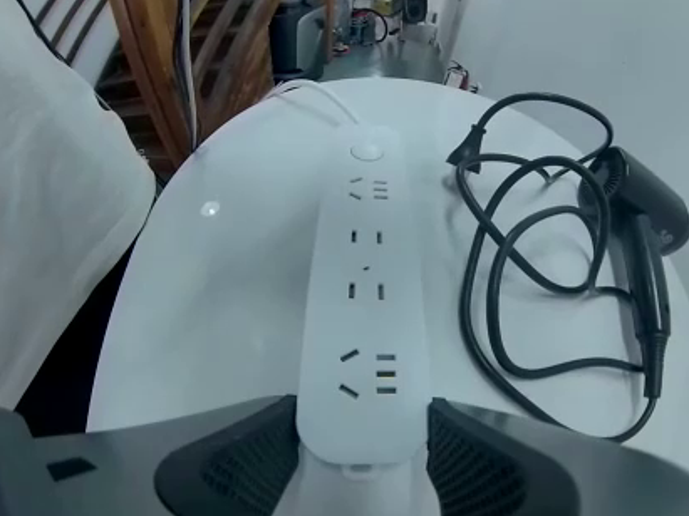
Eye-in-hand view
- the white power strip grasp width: 4.7 cm
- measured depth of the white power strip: 10.7 cm
